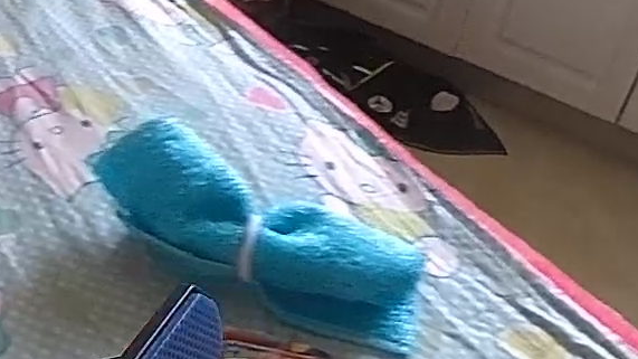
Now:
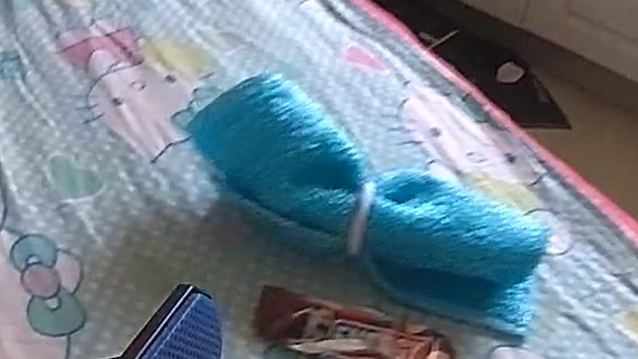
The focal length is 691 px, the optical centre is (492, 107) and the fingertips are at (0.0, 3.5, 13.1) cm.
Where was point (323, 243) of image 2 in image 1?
[216, 271]
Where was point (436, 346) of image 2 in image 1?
out of view
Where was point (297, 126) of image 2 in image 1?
[187, 166]
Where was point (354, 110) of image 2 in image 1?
[254, 147]
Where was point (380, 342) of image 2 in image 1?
out of view
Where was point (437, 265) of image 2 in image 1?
[319, 290]
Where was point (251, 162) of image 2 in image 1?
[148, 199]
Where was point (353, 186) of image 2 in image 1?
[240, 218]
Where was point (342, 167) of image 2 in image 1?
[230, 201]
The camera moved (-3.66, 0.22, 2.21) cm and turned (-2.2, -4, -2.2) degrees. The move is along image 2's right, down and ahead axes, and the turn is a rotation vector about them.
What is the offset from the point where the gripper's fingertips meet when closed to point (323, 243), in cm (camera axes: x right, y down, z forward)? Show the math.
Same point in image 1: (216, 271)
Lens distortion: too large to triangulate
Depth by eye ≈ 27.2 cm
Right of the camera ≈ -6.9 cm
Down from the camera ≈ 5.5 cm
From the fingertips = (right, down, depth) - fingertips = (-6.9, 5.5, 27.2) - (0.0, 3.5, 13.1) = (-6.9, 2.0, 14.1) cm
If I closed now, would that point be between the fingertips? no
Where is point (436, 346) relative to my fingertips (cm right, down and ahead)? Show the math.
Same point in image 1: out of view, so can't triangulate
Depth by eye ≈ 26.2 cm
Right of the camera ≈ -2.2 cm
Down from the camera ≈ 9.5 cm
From the fingertips = (right, down, depth) - fingertips = (-2.2, 9.5, 26.2) - (0.0, 3.5, 13.1) = (-2.2, 6.0, 13.1) cm
If I closed now, would that point be between the fingertips? no
